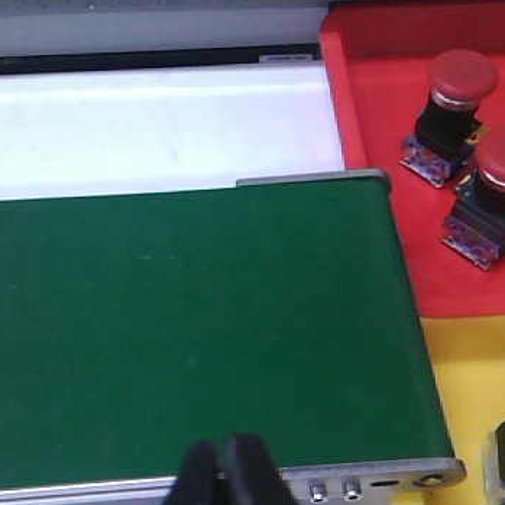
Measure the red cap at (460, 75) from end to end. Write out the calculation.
Physical span ≈ 3.5 cm
Edge pixels: (430, 75), (497, 75)
Apparent span = 497 - 430 = 67 px
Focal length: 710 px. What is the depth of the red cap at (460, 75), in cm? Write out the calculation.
Distance = focal length × physical span / apparent span = 710 × 3.5 / 67 = 37.1 cm
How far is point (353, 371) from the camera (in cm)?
30.6
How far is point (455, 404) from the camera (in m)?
0.367
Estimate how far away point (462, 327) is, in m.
0.363
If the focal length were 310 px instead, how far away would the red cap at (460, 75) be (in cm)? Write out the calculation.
Distance = focal length × physical span / apparent span = 310 × 3.5 / 67 = 16.2 cm
